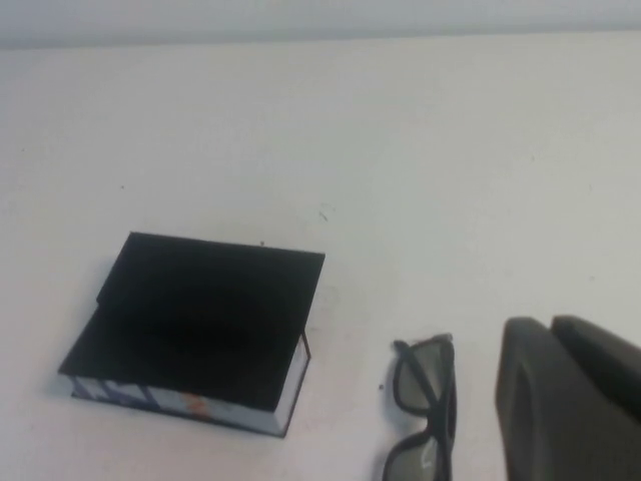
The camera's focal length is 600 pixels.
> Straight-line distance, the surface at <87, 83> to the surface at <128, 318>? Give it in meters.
0.418 m
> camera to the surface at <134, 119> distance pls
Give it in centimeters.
68.6 cm
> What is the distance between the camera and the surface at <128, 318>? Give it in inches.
17.7 in
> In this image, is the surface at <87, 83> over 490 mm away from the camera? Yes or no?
yes
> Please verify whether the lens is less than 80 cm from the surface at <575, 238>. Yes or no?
yes
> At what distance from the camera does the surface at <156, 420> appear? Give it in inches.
17.0 in
